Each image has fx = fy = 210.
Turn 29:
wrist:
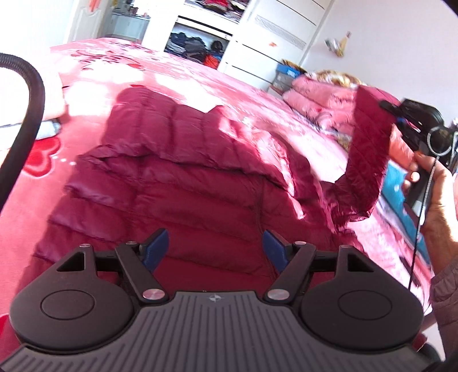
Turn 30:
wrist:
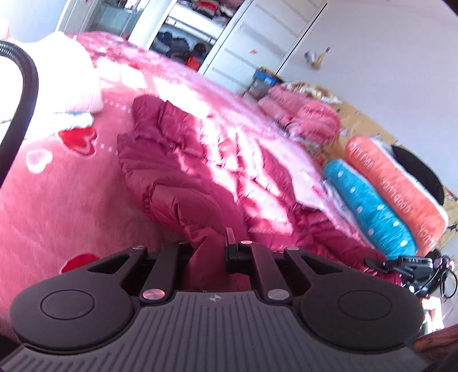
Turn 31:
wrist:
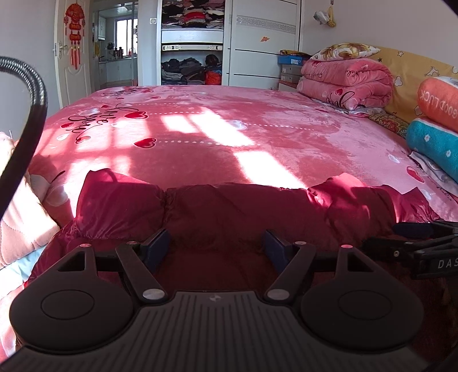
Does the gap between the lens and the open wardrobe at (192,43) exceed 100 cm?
yes
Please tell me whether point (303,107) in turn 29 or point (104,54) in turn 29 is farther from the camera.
point (303,107) in turn 29
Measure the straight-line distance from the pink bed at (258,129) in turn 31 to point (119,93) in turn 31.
approx. 93 cm
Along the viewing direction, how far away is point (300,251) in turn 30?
approx. 9 cm
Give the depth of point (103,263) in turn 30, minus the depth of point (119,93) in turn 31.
-102 cm
